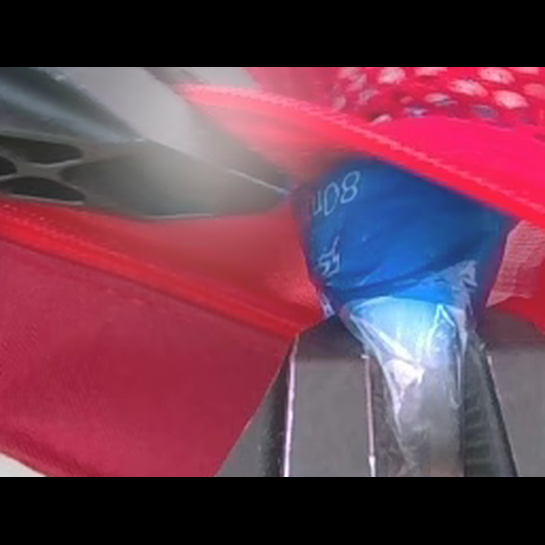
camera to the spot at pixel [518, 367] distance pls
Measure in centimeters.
7.5 centimeters, roughly.
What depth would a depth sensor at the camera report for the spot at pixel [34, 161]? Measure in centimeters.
9.8 centimeters.
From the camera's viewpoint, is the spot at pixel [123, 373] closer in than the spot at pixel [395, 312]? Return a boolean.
false
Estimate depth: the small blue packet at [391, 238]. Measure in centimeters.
I'd say 8.6 centimeters.
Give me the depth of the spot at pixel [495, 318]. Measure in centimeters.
8.6 centimeters from the camera.
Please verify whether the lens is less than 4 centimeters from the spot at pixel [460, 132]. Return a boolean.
false
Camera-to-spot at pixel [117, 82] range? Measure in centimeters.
Looks like 9.3 centimeters.
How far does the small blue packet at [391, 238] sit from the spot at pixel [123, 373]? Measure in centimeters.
Roughly 7.4 centimeters.
